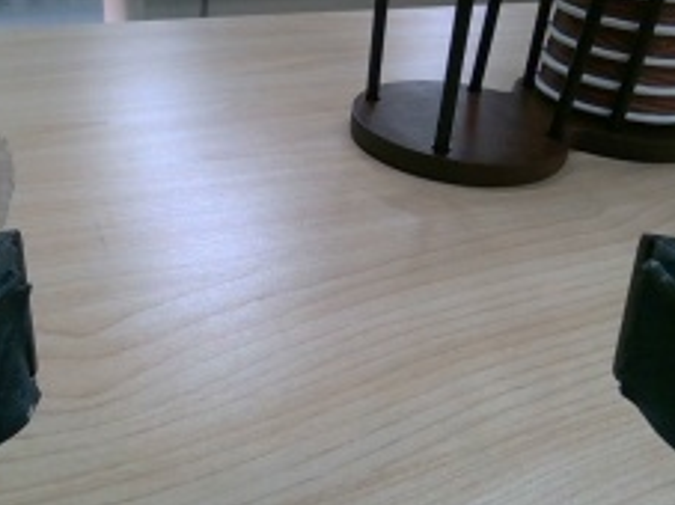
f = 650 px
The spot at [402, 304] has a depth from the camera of 21.9 cm.
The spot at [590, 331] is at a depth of 21.9 cm.
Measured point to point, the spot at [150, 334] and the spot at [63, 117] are 17.9 cm apart.
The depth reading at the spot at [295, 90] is 38.3 cm.
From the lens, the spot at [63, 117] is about 31.8 cm away.
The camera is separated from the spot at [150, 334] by 19.2 cm.
